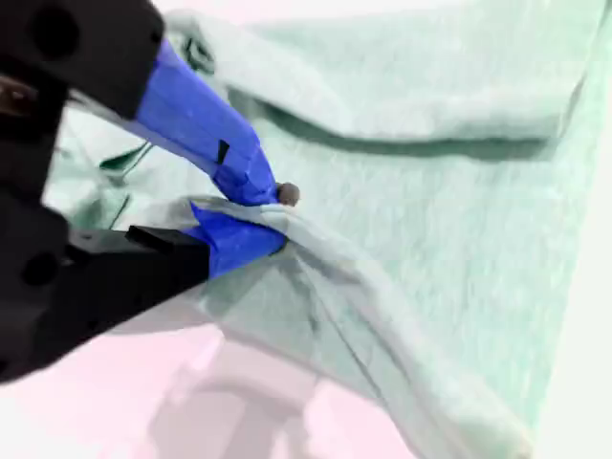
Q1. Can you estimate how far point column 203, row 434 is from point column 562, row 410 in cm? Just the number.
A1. 11.7

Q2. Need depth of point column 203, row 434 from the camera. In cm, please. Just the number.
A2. 15.1

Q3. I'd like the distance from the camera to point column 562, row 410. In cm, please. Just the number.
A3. 11.0

